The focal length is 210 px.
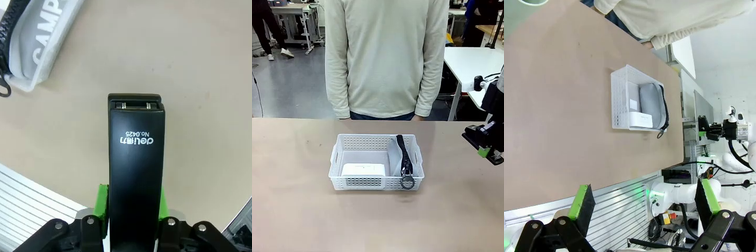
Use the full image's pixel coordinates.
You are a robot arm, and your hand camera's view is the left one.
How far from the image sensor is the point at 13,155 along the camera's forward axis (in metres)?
0.354

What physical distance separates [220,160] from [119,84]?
0.742 feet

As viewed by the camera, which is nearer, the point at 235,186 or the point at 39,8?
the point at 39,8

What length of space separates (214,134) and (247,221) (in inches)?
48.02

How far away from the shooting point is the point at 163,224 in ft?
0.332

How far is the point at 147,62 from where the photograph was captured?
0.314m

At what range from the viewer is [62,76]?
319 mm

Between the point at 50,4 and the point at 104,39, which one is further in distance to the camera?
the point at 104,39

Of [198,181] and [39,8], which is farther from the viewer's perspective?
[198,181]

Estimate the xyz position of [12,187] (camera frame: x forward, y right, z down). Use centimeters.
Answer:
(53.0, -33.3, 17.9)

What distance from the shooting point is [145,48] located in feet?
1.012

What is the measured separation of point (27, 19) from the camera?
0.225m

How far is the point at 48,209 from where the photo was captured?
54.4cm

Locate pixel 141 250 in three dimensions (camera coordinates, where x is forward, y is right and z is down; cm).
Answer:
(10.9, 1.0, 7.4)

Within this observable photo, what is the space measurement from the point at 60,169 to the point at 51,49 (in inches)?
8.37

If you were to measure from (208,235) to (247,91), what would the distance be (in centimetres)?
31.2

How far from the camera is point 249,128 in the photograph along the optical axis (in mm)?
341
